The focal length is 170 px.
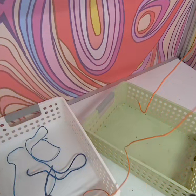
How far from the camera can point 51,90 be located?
0.58 meters

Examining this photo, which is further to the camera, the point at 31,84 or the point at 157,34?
the point at 157,34

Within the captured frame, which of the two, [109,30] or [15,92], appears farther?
[109,30]

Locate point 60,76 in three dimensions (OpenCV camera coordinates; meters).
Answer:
(-0.113, -0.062, 0.569)

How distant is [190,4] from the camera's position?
685 mm

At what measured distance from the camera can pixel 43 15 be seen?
17.96 inches

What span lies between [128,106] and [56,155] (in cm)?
26.2

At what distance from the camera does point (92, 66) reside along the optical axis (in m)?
0.61

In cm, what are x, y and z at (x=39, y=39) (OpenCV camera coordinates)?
(-14.8, -14.0, 48.1)

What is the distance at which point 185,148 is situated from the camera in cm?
46.1

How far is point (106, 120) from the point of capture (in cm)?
52.0

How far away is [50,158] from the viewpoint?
45.5cm

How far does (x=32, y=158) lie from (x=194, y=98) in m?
0.56

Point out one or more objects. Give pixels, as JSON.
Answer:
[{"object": "orange cable", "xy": [160, 85]}]

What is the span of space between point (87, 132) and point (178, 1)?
0.58 m

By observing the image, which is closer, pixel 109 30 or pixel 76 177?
pixel 76 177

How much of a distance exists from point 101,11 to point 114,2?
0.158ft

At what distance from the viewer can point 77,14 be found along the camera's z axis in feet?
1.62
